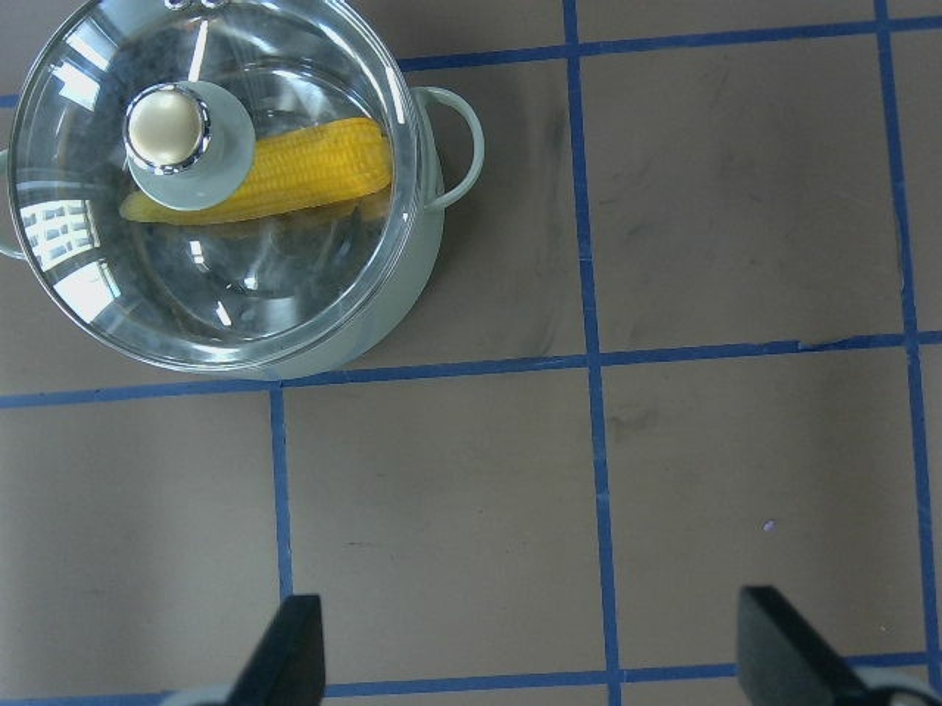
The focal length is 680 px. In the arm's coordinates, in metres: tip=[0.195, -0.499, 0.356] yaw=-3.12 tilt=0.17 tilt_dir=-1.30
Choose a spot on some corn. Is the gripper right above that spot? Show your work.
Corn: at (331, 162)
Going straight down, the gripper lands at: (513, 464)
Gap right in the image ≈ -0.111 m
Gap up in the image ≈ 0.198 m
Image right, in the arm's axes = (cos(yaw), sin(yaw)) = (cos(-3.12), sin(-3.12)) = (-1.000, -0.022)
Image up, in the arm's axes = (-sin(yaw), cos(yaw)) = (0.022, -1.000)
Move = gap right × image right + gap up × image up = -0.111 × (-1.000, -0.022) + 0.198 × (0.022, -1.000) = (0.115, -0.196) m
Target = tip + move = (0.195, -0.499) + (0.115, -0.196) = (0.310, -0.695) m
Distance to move = √(0.115² + (-0.196)²) = 0.227 m
Lined up (within 0.02 m)? 0.227 ≥ 0.02, so no
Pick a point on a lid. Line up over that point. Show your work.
Lid: at (152, 96)
Going straight down, the gripper lands at: (513, 464)
Gap right in the image ≈ -0.172 m
Gap up in the image ≈ 0.197 m
Image right, in the arm's axes = (cos(yaw), sin(yaw)) = (cos(-3.12), sin(-3.12)) = (-1.000, -0.022)
Image up, in the arm's axes = (-sin(yaw), cos(yaw)) = (0.022, -1.000)
Move = gap right × image right + gap up × image up = -0.172 × (-1.000, -0.022) + 0.197 × (0.022, -1.000) = (0.176, -0.193) m
Target = tip + move = (0.195, -0.499) + (0.176, -0.193) = (0.371, -0.692) m
Distance to move = √(0.176² + (-0.193)²) = 0.261 m
Already lined up (within 0.02 m)? 0.261 ≥ 0.02, so no
